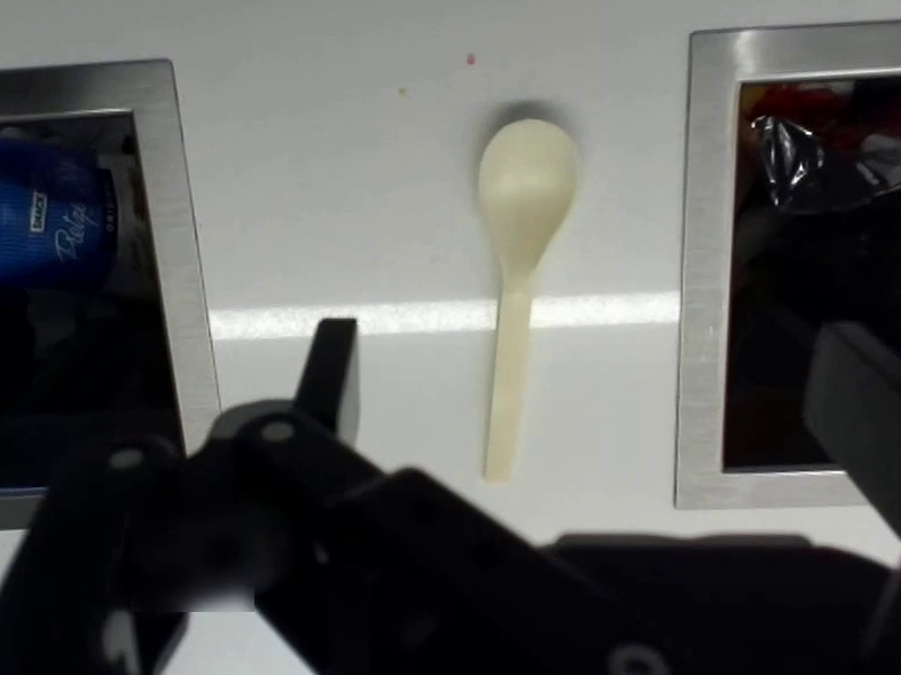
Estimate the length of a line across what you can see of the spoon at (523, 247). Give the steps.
Physical size ~ 13.4 cm
Opposite edges: (513, 460), (530, 120)
Size in the image = sqrt((530 - 513)**2 + (460 - 120)**2) = 340 px
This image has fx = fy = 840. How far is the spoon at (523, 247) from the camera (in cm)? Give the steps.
Depth = focal length * physical size / size in the image = 840 * 13.4 / 340 = 33.1 cm
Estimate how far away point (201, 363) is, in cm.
32.9
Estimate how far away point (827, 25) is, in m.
0.29
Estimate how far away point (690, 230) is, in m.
0.31
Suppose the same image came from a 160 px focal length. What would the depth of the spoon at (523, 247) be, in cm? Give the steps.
Depth = focal length * physical size / size in the image = 160 * 13.4 / 340 = 6.3 cm
